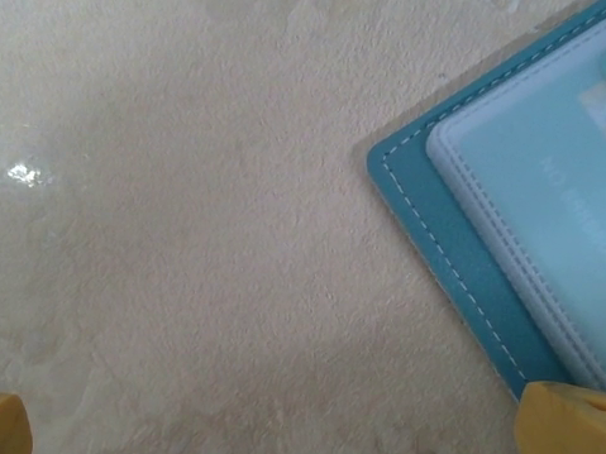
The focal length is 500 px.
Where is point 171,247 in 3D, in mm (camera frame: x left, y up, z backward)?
(33, -5, -122)

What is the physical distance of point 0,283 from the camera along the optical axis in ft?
0.431

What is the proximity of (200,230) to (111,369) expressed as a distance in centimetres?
4.3

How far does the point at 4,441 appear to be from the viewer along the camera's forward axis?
0.083 metres

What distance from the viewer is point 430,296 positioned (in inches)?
4.32

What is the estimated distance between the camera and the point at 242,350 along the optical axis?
0.117 meters

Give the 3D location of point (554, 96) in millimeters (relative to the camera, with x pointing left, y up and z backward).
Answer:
(-51, 26, -104)

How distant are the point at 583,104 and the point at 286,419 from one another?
9.2cm

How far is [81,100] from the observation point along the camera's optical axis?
131mm

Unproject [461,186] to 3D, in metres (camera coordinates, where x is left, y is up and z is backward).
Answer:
(-0.033, 0.008, -0.106)

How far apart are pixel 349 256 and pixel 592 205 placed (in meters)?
0.049

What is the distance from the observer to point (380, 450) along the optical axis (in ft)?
0.359

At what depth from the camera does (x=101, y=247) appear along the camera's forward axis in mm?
126

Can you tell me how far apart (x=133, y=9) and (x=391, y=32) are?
0.069m

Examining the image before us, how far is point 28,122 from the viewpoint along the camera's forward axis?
13.4 cm

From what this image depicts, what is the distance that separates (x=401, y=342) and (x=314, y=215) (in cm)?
3.4

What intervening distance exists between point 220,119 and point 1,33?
7.6 cm

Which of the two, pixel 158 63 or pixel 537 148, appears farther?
pixel 158 63

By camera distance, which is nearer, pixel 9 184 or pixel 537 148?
pixel 537 148

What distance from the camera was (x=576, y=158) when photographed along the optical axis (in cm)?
10.1

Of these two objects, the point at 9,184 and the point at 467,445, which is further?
the point at 9,184
